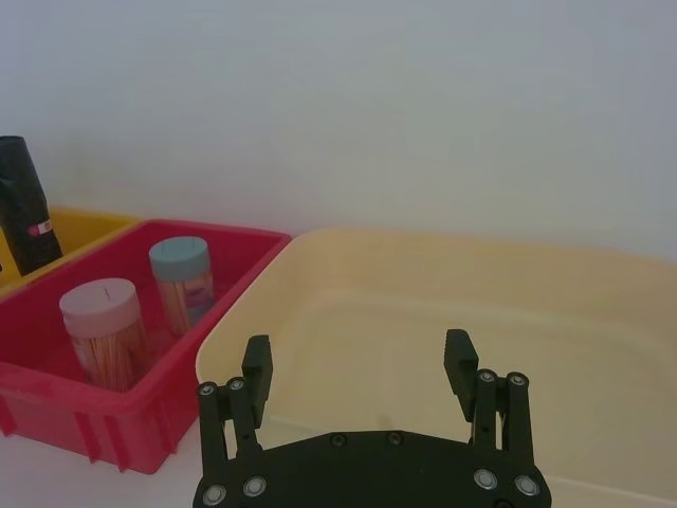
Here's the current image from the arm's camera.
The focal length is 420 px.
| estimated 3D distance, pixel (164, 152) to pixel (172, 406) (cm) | 29.3 |
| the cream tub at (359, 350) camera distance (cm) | 35.5 |
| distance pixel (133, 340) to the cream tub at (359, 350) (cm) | 17.7 |
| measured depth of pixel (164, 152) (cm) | 44.8 |
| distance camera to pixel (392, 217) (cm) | 40.9 |
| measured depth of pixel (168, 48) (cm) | 39.7 |
